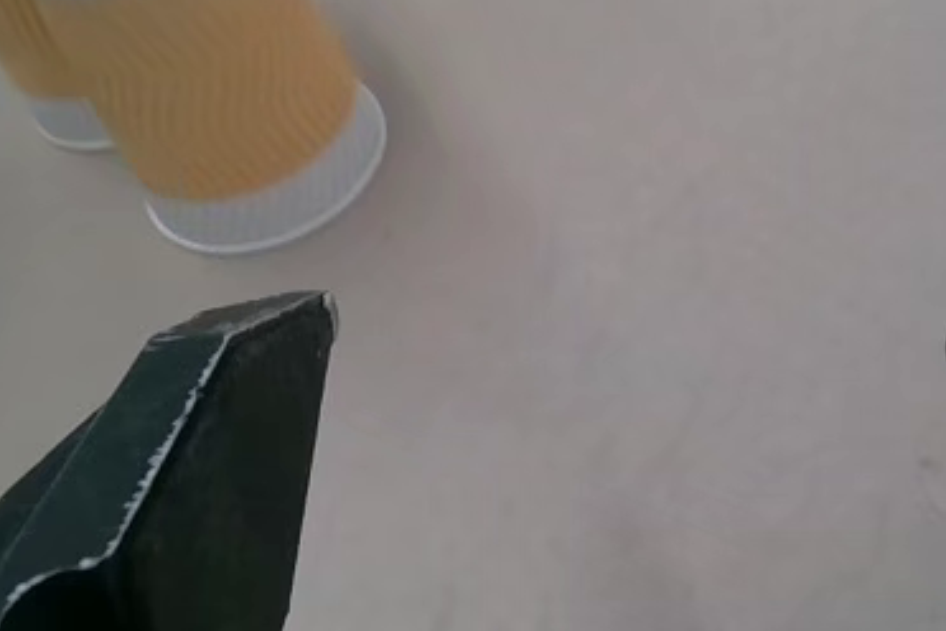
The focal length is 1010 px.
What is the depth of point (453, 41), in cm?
31.1
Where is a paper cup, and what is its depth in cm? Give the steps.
Position in the image: (232, 103)
Edges: (102, 116), (312, 1)
Apparent size = sqrt((312 - 102)^2 + (116 - 1)^2) = 239 px
True size: about 5.7 cm
Distance = focal length * true size / apparent size = 1010 * 5.7 / 239 = 24.1 cm
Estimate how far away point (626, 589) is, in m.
0.20
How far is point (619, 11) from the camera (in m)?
0.31
